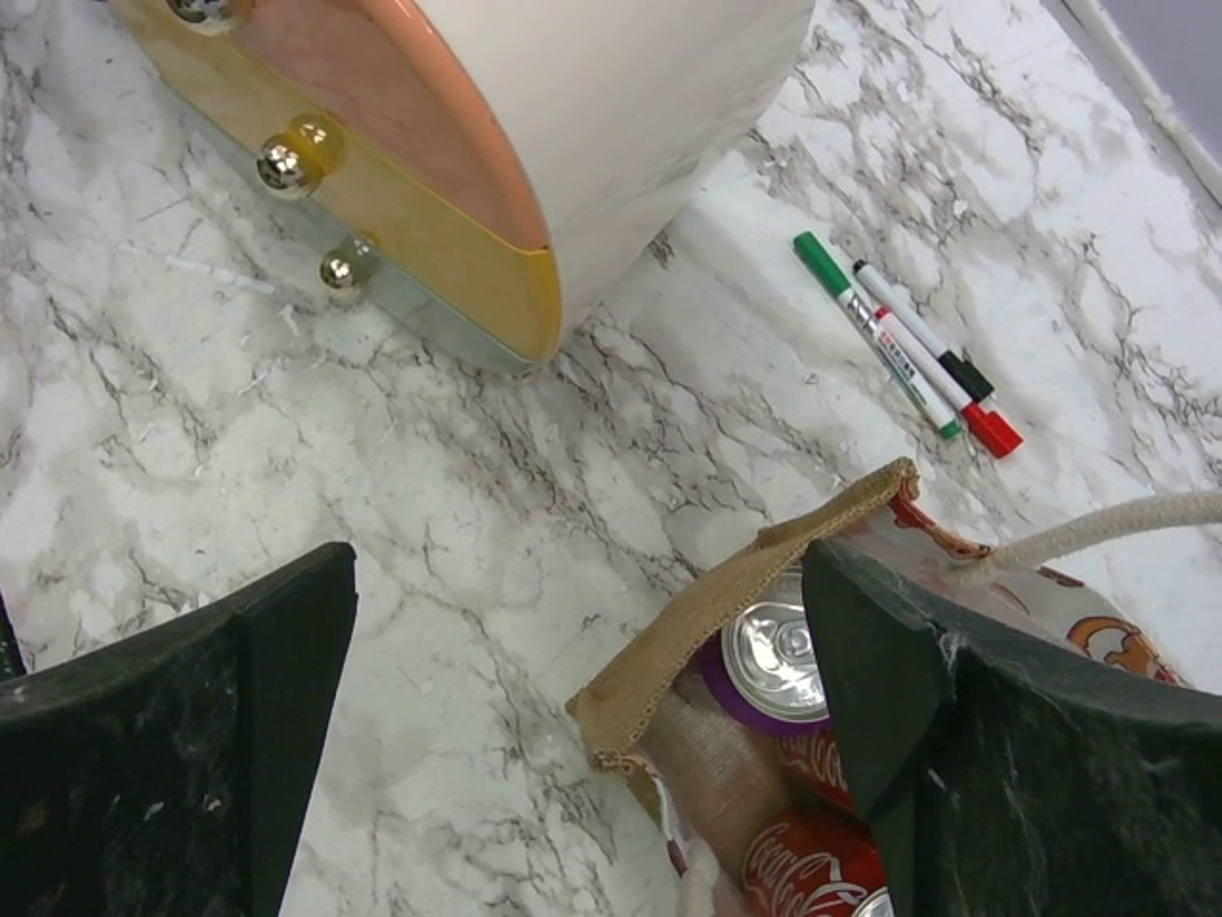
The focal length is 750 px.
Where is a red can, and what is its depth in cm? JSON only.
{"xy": [812, 864], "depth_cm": 27.3}
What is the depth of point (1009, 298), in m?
0.436
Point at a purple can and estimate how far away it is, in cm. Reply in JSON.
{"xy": [757, 667], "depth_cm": 25.7}
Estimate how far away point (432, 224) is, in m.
0.256
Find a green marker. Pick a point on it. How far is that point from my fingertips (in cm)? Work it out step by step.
Where the fingertips would meet: at (580, 554), depth ≈ 14.9 cm
Green marker: at (812, 253), depth ≈ 42.6 cm
Ahead = object depth − fingertip depth = 42.6 − 14.9 = 27.7 cm
Right of the fingertips ≈ 11.9 cm
Down from the fingertips ≈ -13.7 cm
Total distance = √(ahead² + right² + down²) = √(27.7² + 11.9² + (-13.7)²) = 33.1 cm
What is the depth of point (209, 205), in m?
0.419
